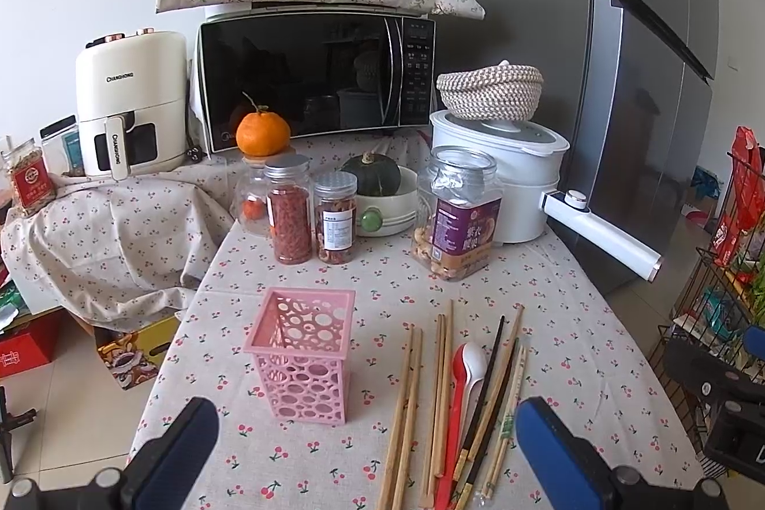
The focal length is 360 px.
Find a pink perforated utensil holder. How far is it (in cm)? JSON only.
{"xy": [305, 358], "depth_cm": 25.6}
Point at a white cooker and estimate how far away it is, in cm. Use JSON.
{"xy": [506, 176], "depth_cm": 45.6}
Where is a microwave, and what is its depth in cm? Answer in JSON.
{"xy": [317, 82], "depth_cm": 54.9}
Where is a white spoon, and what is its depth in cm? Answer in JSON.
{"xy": [472, 367], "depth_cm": 34.1}
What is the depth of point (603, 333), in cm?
39.6
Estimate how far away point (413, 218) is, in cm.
54.3
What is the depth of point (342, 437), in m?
0.30
